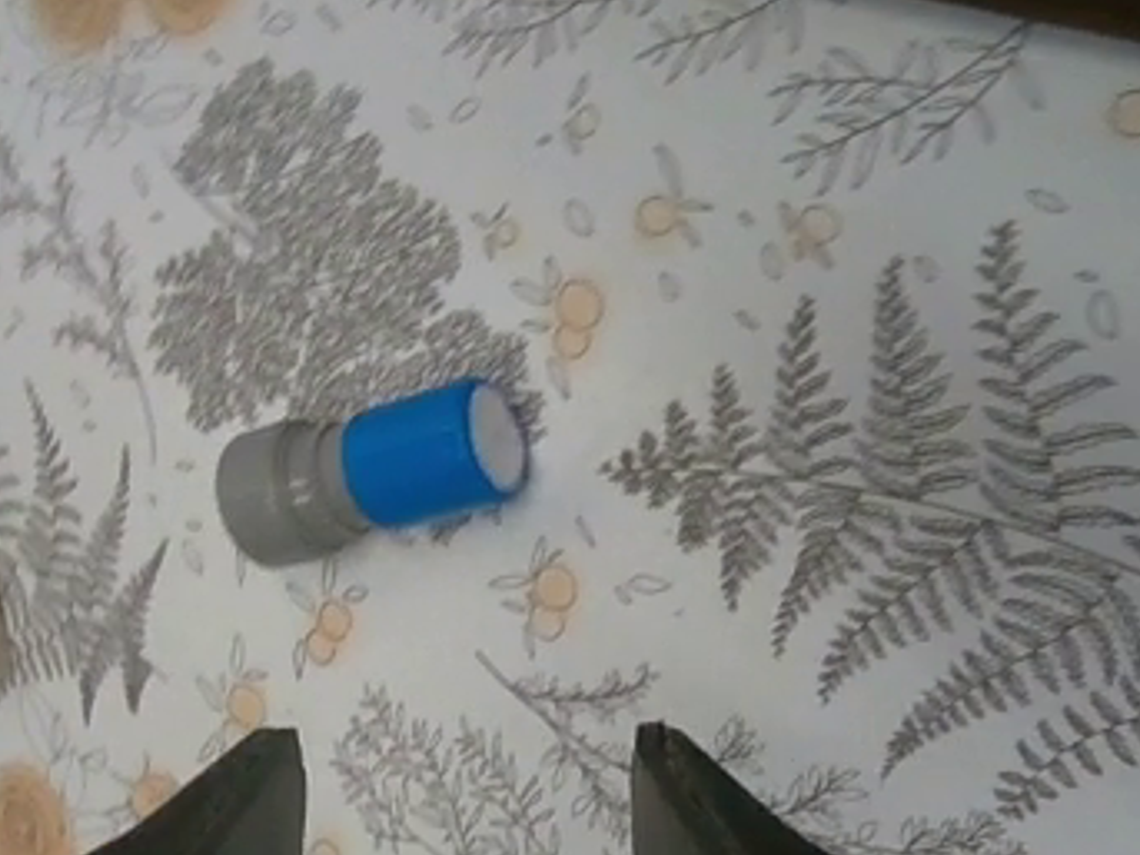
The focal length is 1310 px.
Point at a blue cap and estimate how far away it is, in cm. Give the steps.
Location: (427, 457)
Edge pixels: (345, 482), (524, 429)
Size in the image = sqrt((524 - 345)^2 + (482 - 429)^2) = 187 px
True size: about 3.9 cm
Depth = focal length * true size / size in the image = 1310 * 3.9 / 187 = 27.3 cm
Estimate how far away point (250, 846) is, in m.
0.114
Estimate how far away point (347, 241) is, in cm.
30.6
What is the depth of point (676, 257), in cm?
26.3
